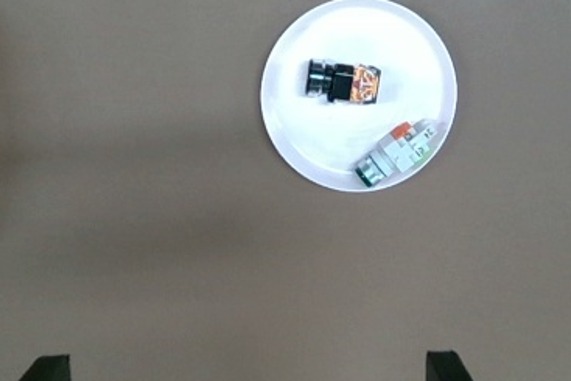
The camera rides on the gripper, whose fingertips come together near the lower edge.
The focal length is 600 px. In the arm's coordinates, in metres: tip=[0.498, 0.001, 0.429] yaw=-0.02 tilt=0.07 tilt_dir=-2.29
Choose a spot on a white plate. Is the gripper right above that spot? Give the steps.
White plate: pixel (321, 136)
Where the gripper would land: (293, 130)
Offset right in the image: about 0.027 m
Offset up in the image: about -0.005 m
Image right, in the arm's axes = (cos(yaw), sin(yaw)) = (cos(-0.02), sin(-0.02)) = (1.000, -0.020)
Image up, in the arm's axes = (-sin(yaw), cos(yaw)) = (0.020, 1.000)
Move = offset right * image right + offset up * image up = 0.027 * (1.000, -0.020) + (-0.005) * (0.020, 1.000) = (0.027, -0.006) m
New position = tip + move = (0.498, 0.001) + (0.027, -0.006) = (0.525, -0.005) m
Distance to move = sqrt(0.027^2 + (-0.006)^2) = 0.028 m
Lined up (within 0.02 m)? 0.028 >= 0.02, so no
